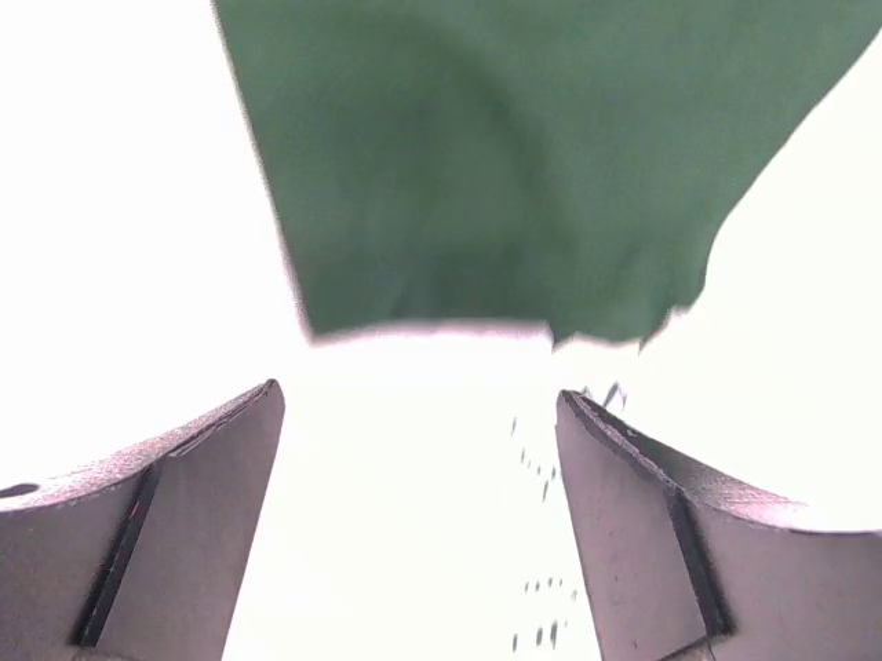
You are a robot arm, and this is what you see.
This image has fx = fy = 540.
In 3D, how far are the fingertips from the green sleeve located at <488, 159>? 10.5 cm from the fingertips.
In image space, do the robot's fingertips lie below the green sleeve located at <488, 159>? Yes.
